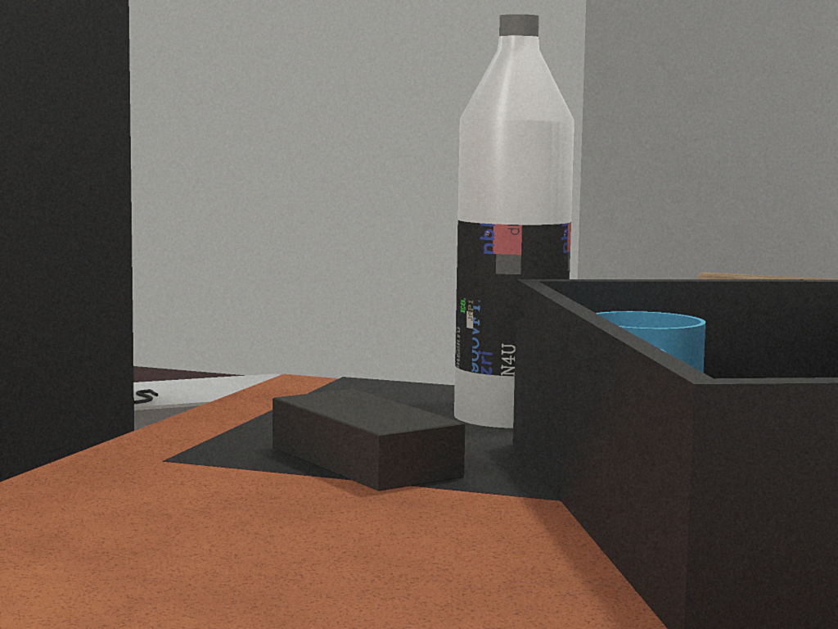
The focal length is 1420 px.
A string stretched from the box at (369, 438) to the surface at (777, 101) would measure 424 cm.
The actual distance between the surface at (789, 448) and the bottle at (507, 214) is close to 46 cm.
Along the camera's viewing axis, the box at (369, 438) is 90 cm out.
The surface at (461, 340) sits 110 cm from the camera.
Between the surface at (789, 448) and the bottle at (507, 214), the one closer to the camera is the surface at (789, 448).
